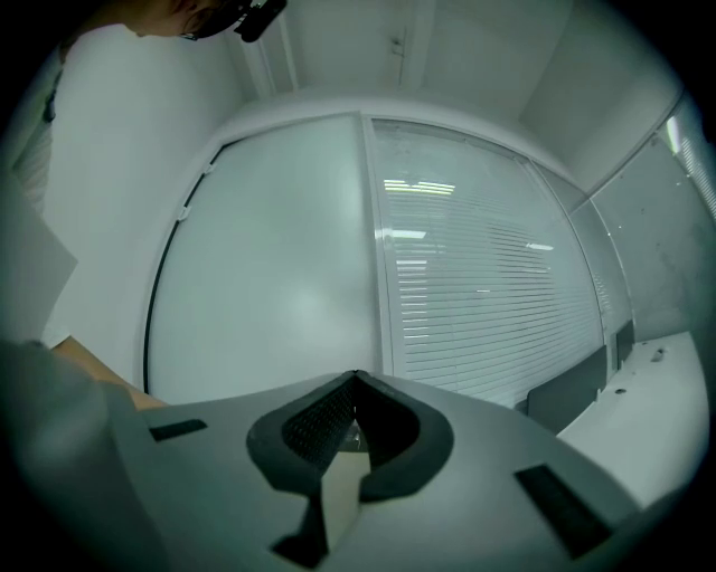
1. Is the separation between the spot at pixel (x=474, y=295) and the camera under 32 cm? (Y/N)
N
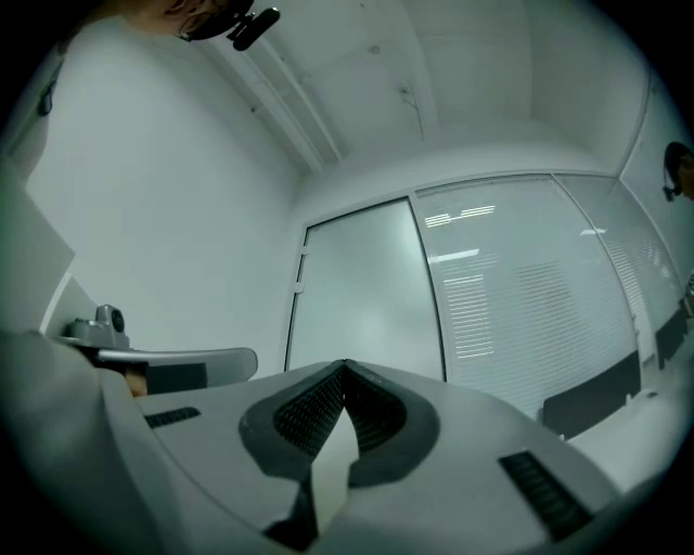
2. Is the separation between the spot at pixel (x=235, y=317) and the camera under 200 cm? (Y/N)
Y
